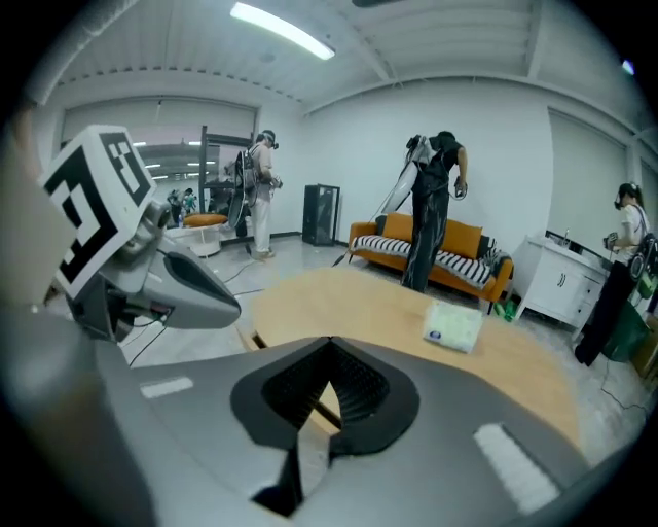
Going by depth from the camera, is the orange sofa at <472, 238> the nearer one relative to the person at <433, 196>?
No.
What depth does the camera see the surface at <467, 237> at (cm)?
132
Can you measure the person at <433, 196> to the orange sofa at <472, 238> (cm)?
92
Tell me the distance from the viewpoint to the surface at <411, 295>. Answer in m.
0.52
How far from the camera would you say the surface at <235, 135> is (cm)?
202
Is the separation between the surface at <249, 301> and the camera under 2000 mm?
Yes.
